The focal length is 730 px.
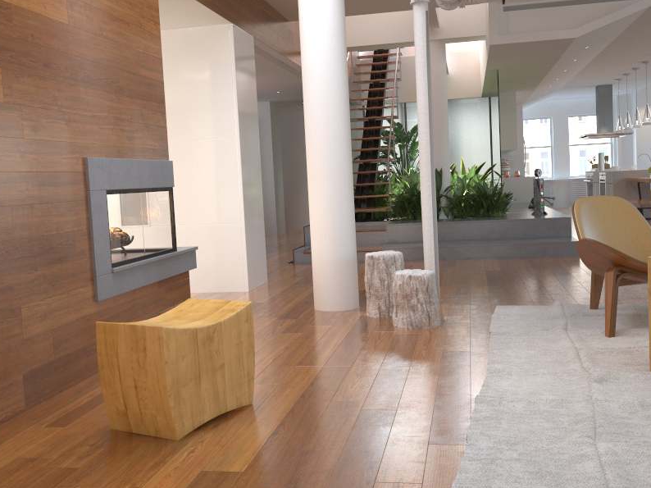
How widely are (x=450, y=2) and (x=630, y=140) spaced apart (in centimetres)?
1305

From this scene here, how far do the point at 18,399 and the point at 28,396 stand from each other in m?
0.07

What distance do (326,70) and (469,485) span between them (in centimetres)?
346

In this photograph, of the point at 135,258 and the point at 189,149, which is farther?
the point at 189,149

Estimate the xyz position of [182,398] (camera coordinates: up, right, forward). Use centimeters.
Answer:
(-57, -53, 269)

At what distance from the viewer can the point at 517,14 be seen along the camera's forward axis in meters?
7.73

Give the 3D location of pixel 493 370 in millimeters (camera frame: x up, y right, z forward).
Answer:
(-580, 774, 3345)

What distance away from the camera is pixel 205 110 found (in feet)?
20.4

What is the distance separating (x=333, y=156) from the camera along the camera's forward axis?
5.04m

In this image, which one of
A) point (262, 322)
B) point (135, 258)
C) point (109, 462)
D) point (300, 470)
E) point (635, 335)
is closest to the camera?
point (300, 470)

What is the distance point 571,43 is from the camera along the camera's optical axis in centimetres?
783

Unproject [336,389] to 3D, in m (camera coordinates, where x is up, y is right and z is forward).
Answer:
(-0.64, 0.05, 3.21)

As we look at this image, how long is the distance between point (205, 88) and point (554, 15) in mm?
3911

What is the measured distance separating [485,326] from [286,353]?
124cm

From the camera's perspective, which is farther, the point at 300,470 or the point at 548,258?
the point at 548,258

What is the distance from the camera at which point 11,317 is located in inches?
120

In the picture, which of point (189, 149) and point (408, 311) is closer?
point (408, 311)

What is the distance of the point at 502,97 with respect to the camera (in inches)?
486

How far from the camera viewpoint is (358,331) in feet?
14.4

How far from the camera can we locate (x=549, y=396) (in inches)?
116

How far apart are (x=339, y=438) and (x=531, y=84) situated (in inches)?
393

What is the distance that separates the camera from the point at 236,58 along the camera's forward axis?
616 cm

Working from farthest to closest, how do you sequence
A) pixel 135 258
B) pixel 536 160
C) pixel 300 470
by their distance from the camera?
pixel 536 160 > pixel 135 258 > pixel 300 470
